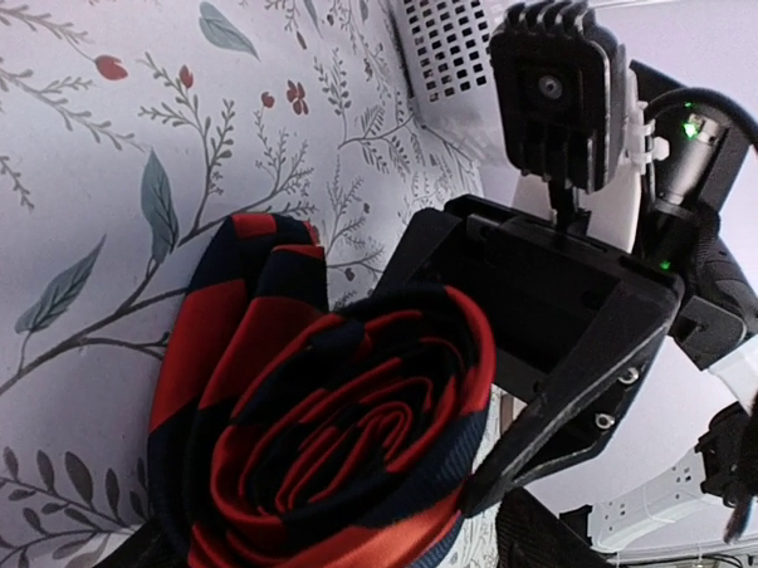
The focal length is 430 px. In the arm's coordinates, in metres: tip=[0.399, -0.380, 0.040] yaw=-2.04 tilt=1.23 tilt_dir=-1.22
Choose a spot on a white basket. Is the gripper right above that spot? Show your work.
White basket: at (446, 34)
Where the gripper would land: (238, 497)
Offset right in the picture ≈ 0.122 m
Offset up in the picture ≈ 0.297 m
Picture right, in the arm's axes = (cos(yaw), sin(yaw)) = (cos(-2.04), sin(-2.04)) = (-0.452, -0.892)
Picture up, in the arm's axes = (-sin(yaw), cos(yaw)) = (0.892, -0.452)
Move = offset right × picture right + offset up × picture up = 0.122 × (-0.452, -0.892) + 0.297 × (0.892, -0.452) = (0.210, -0.243) m
Goal = tip + move = (0.399, -0.380) + (0.210, -0.243) = (0.609, -0.623) m
Length of the move = √(0.210² + (-0.243)²) = 0.321 m
Lined up (within 0.02 m)? 0.321 ≥ 0.02, so no
